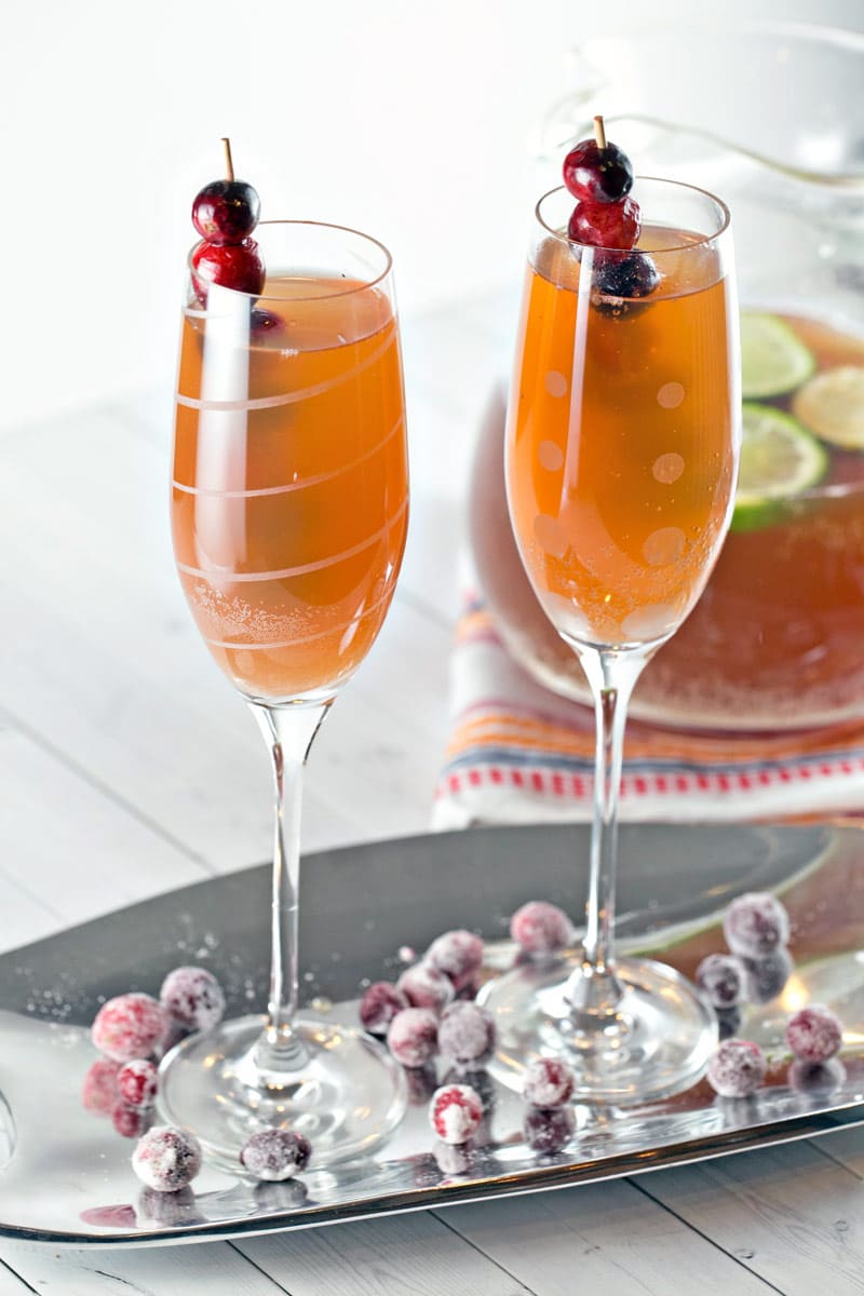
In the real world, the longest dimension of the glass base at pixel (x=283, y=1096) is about 6 cm.
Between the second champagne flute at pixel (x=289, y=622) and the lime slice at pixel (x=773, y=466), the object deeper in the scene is the lime slice.
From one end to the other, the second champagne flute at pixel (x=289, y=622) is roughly 22 cm.
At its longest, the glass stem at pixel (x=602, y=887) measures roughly 10 cm.
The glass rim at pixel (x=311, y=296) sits 63 cm from the camera.
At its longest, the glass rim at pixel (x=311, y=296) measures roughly 5 cm.
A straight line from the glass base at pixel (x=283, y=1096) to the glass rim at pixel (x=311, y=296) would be 21 cm long.
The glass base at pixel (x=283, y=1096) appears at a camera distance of 71 cm.
